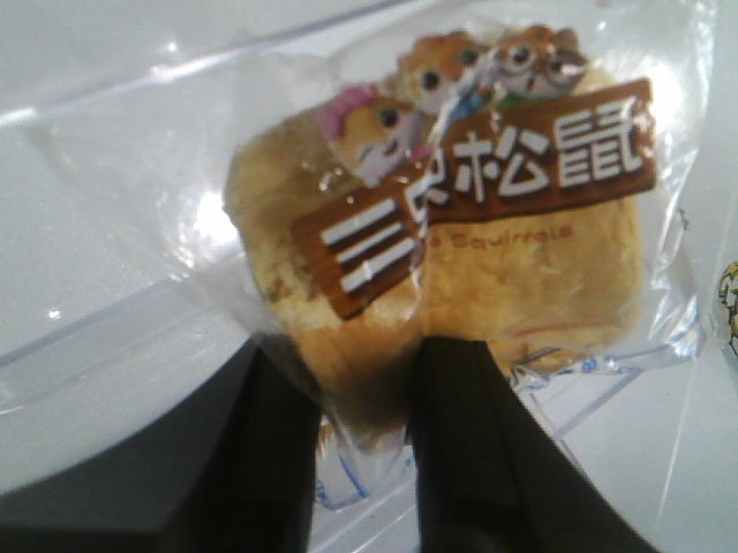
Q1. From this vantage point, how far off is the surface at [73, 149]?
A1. 26.3 cm

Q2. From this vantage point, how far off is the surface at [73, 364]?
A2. 23.0 cm

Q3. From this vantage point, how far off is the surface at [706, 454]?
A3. 28.8 cm

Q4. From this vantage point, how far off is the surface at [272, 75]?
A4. 30.3 cm

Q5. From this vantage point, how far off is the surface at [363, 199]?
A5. 9.4 cm

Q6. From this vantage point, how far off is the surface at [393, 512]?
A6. 24.1 cm

